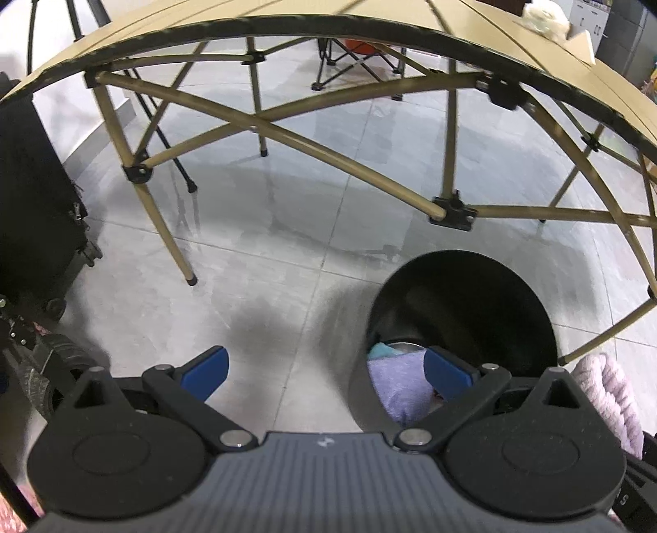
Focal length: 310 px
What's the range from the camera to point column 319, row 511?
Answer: ~3.9 centimeters
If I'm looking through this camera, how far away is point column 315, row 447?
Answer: ~5.7 centimeters
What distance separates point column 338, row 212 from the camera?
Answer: ~70.3 centimeters
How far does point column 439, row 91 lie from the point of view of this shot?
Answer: ~109.5 centimeters
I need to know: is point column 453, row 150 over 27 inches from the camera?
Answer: no
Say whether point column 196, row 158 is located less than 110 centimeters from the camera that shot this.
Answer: yes
